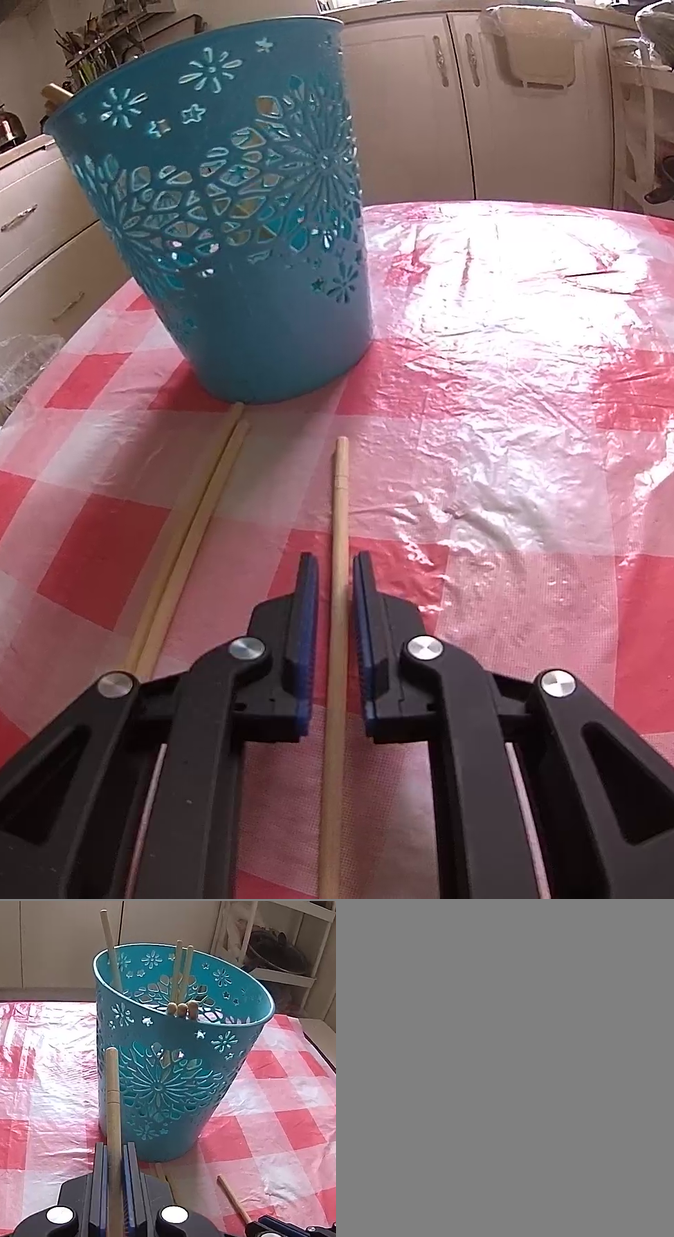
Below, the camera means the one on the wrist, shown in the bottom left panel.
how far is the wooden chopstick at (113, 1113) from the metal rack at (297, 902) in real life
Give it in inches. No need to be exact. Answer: 41 inches
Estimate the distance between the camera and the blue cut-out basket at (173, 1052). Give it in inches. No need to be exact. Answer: 8 inches
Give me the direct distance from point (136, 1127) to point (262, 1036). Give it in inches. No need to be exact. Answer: 12 inches
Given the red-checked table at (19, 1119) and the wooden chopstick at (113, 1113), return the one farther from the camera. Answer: the red-checked table
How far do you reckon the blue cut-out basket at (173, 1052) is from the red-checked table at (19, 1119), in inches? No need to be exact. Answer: 7 inches
